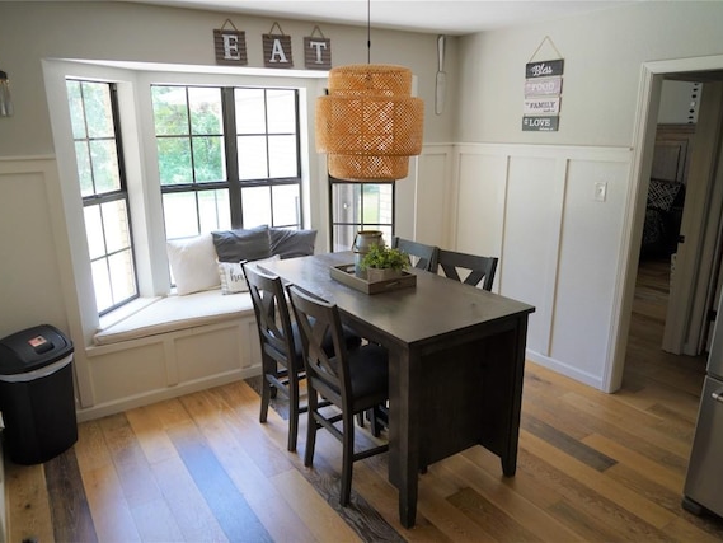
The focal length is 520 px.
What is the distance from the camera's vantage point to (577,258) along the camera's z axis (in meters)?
3.52

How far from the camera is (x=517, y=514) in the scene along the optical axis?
7.83 ft

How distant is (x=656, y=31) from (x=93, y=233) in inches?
139

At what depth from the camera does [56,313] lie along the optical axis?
293 centimetres

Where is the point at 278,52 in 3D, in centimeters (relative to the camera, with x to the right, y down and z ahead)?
(-54, -143, 341)

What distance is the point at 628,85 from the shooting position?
122 inches

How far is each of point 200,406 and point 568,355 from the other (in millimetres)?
2525

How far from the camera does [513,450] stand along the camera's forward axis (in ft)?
8.52

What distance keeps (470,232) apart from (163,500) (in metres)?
2.96

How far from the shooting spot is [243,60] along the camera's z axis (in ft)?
10.8

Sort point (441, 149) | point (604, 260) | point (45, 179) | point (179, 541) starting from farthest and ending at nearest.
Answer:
point (441, 149) → point (604, 260) → point (45, 179) → point (179, 541)

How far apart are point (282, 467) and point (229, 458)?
31cm

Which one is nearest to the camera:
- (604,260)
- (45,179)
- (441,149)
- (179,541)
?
(179,541)

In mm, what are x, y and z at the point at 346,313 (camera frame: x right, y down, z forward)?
(-70, 191, 2380)

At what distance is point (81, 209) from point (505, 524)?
2815 mm

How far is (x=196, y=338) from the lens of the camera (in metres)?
3.43

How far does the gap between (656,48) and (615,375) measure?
78.2 inches

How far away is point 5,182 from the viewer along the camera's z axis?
2.68 metres

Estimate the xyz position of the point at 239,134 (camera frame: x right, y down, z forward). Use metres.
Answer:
(-0.93, -1.05, 3.96)

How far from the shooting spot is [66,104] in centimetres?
291

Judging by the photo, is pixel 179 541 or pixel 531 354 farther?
pixel 531 354

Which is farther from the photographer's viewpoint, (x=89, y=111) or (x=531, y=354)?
(x=531, y=354)

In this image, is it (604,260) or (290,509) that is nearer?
(290,509)
